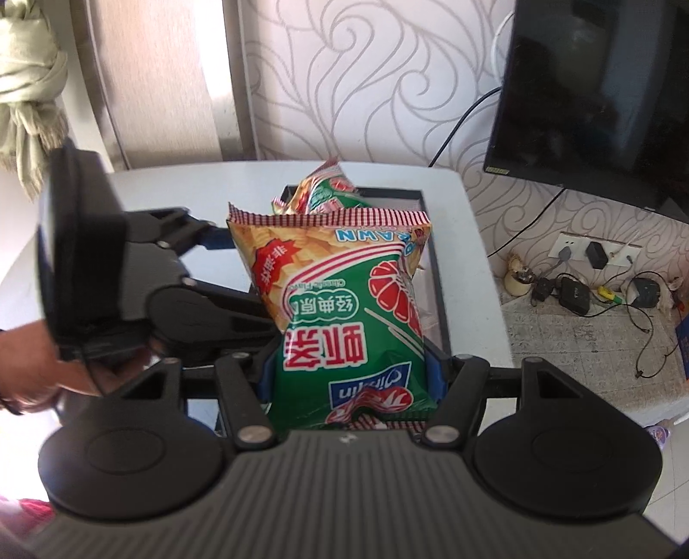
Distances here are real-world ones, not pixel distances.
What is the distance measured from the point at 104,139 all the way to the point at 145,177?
23.1 cm

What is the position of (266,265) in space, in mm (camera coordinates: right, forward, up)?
(-34, 127, 0)

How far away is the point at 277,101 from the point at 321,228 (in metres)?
0.52

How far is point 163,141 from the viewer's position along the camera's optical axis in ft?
1.83

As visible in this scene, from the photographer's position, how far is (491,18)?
1.229 ft

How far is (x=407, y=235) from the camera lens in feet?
0.45

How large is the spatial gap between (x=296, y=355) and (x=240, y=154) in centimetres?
56.3

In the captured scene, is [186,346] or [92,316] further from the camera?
[186,346]

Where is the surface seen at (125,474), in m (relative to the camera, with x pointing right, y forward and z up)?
(-0.040, 0.037, -0.037)

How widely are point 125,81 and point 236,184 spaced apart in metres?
0.38

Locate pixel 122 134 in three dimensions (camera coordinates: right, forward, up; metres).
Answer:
(-0.517, 0.544, 0.298)

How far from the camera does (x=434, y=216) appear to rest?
16.24 inches

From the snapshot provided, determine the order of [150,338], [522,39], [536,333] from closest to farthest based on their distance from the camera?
[150,338] → [522,39] → [536,333]

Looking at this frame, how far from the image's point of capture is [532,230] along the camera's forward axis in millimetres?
692

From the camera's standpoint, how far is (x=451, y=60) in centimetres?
44.9

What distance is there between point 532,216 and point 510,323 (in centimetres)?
26.9

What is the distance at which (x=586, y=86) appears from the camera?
1.155 ft

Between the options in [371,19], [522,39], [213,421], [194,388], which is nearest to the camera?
[194,388]

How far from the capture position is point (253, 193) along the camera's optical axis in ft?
1.47

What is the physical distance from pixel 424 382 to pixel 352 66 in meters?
0.54

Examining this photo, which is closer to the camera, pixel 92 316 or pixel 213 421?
pixel 92 316

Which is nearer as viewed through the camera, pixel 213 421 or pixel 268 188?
pixel 213 421

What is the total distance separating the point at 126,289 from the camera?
136 mm
